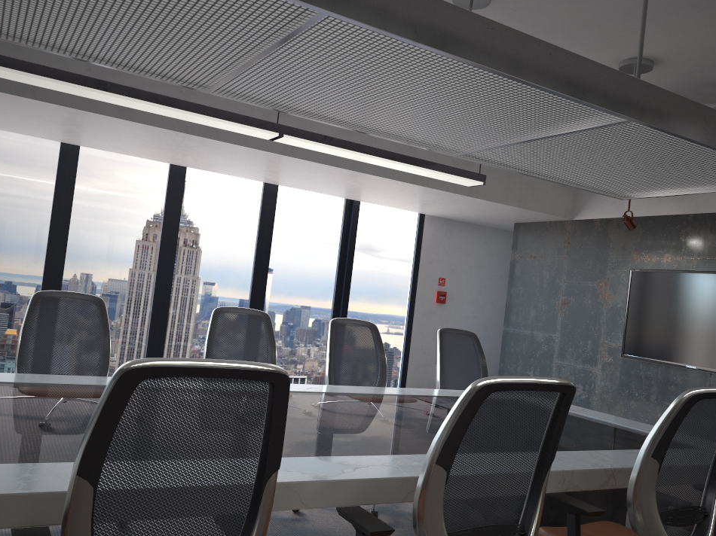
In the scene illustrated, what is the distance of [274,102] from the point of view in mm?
3583

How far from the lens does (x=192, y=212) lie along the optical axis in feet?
25.3

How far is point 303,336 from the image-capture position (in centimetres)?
847

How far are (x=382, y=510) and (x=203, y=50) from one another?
294 centimetres

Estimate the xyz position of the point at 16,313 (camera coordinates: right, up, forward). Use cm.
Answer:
(-350, -47, 682)

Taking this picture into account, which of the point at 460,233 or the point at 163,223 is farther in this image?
the point at 460,233

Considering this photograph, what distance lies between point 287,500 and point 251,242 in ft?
20.5

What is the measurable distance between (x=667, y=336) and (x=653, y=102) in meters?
4.14

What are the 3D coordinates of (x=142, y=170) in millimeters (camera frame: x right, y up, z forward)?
(-2395, 1086, 7427)

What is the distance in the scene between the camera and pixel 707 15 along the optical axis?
4.25 metres

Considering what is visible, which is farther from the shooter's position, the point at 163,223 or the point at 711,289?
the point at 163,223

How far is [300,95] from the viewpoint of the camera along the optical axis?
3.42 m

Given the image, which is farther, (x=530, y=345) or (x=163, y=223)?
(x=530, y=345)

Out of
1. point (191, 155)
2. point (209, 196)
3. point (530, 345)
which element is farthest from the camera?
point (530, 345)

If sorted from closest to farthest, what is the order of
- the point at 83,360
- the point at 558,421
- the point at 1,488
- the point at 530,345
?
the point at 1,488, the point at 558,421, the point at 83,360, the point at 530,345

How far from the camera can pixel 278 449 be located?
1609 millimetres

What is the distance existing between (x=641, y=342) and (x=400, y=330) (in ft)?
10.6

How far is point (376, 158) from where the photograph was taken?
5.42 metres

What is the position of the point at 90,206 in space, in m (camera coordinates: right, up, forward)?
(-2.88, 0.66, 7.16)

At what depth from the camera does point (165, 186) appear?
7.56 m

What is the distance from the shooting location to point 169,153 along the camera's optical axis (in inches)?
264

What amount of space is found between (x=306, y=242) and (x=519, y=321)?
115 inches

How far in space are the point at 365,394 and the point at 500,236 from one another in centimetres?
638
